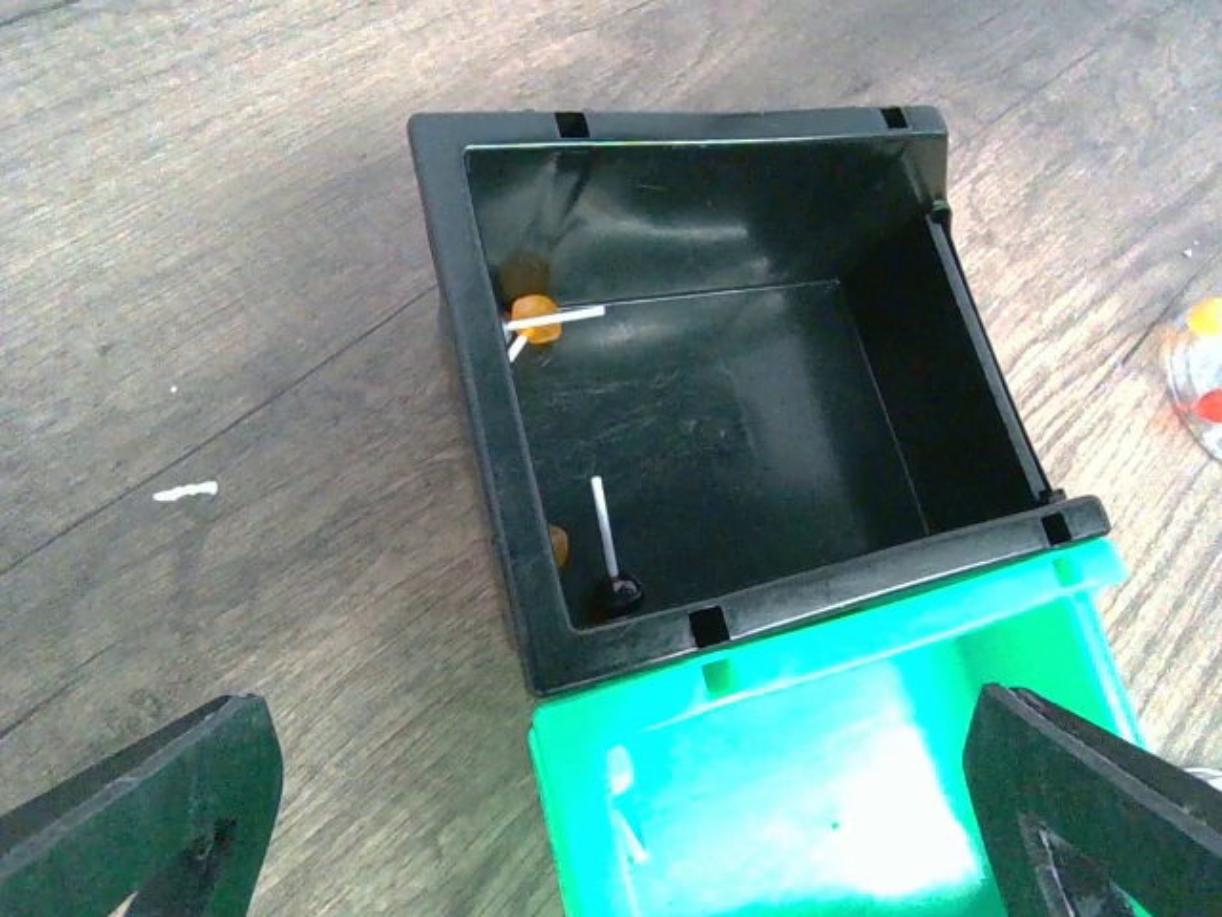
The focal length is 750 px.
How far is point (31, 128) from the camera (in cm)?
20.9
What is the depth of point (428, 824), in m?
0.189
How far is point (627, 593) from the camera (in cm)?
20.9
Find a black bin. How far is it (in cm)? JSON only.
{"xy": [787, 405], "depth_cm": 25.0}
